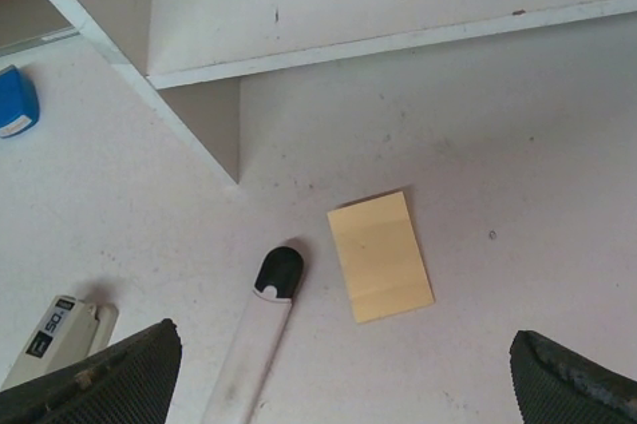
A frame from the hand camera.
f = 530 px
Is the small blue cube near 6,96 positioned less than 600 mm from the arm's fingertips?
Yep
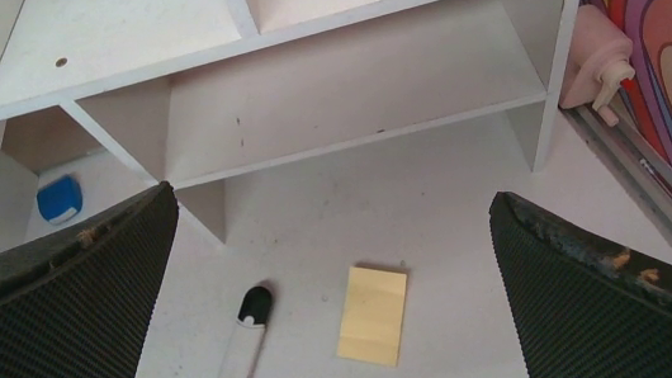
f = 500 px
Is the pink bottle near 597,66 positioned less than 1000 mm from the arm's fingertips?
Yep
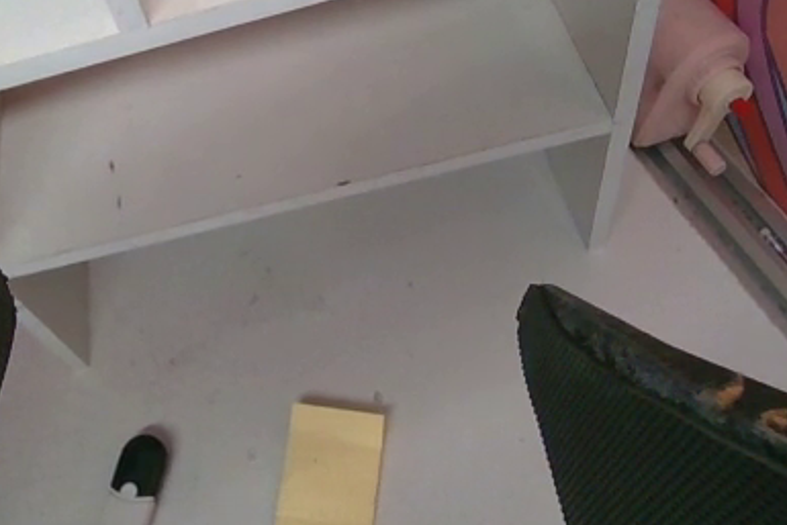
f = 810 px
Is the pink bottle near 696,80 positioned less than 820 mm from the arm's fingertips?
Yep
